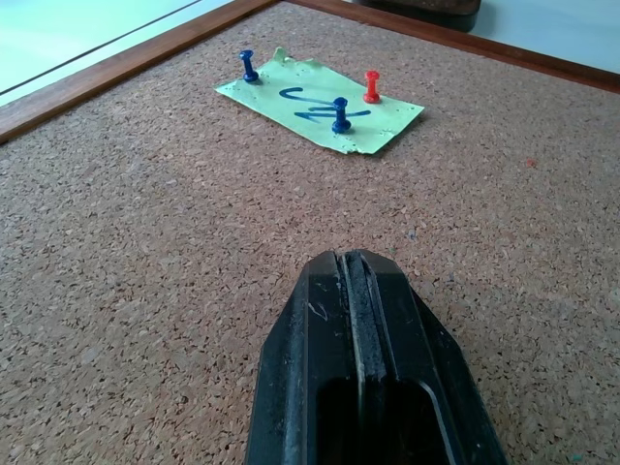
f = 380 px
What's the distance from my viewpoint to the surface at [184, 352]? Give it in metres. Somewhere near 0.094 metres.
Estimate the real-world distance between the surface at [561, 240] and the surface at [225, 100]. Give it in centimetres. 14.1 centimetres
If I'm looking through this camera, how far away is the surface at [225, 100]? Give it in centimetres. About 16.8 centimetres from the camera.
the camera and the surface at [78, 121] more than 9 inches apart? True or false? false
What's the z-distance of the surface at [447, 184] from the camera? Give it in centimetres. I'd estimate 13.9 centimetres.
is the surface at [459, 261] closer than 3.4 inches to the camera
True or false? false
